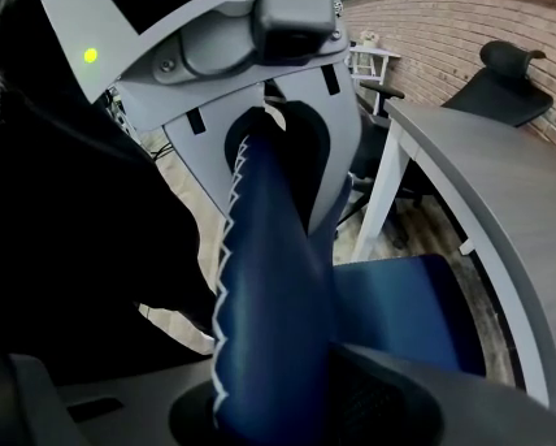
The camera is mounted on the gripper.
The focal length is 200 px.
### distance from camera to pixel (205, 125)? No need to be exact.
Maybe 9 centimetres.

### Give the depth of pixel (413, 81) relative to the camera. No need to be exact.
115 centimetres.

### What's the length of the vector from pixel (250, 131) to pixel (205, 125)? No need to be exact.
Looks like 4 centimetres.

